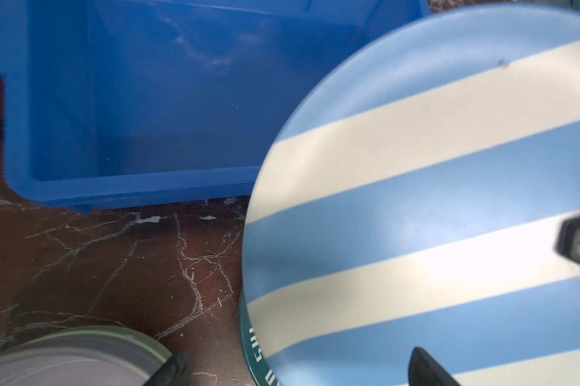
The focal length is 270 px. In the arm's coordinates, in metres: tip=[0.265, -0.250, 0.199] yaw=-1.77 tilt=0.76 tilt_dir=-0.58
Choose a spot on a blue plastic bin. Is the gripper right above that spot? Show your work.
Blue plastic bin: at (159, 69)
Where the gripper would land: (270, 339)
Offset right in the picture: about -0.087 m
Offset up in the picture: about 0.225 m
Picture right, in the arm's axes = (cos(yaw), sin(yaw)) = (cos(-1.77), sin(-1.77)) = (-0.198, -0.980)
Picture up, in the arm's axes = (-sin(yaw), cos(yaw)) = (0.980, -0.198)
Move = offset right * picture right + offset up * picture up = -0.087 * (-0.198, -0.980) + 0.225 * (0.980, -0.198) = (0.238, 0.041) m
Target = tip + move = (0.265, -0.250) + (0.238, 0.041) = (0.503, -0.209) m
Length of the move = sqrt(0.238^2 + 0.041^2) = 0.242 m
Lined up (within 0.02 m)? 0.242 >= 0.02, so no
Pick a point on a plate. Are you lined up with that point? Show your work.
Plate: at (504, 117)
Where the gripper would land: (270, 339)
Offset right in the picture: about 0.080 m
Offset up in the picture: about 0.088 m
Picture right, in the arm's axes = (cos(yaw), sin(yaw)) = (cos(-1.77), sin(-1.77)) = (-0.198, -0.980)
Picture up, in the arm's axes = (-sin(yaw), cos(yaw)) = (0.980, -0.198)
Move = offset right * picture right + offset up * picture up = 0.080 * (-0.198, -0.980) + 0.088 * (0.980, -0.198) = (0.070, -0.096) m
Target = tip + move = (0.265, -0.250) + (0.070, -0.096) = (0.335, -0.346) m
Length of the move = sqrt(0.070^2 + (-0.096)^2) = 0.119 m
Lined up (within 0.02 m)? 0.119 >= 0.02, so no
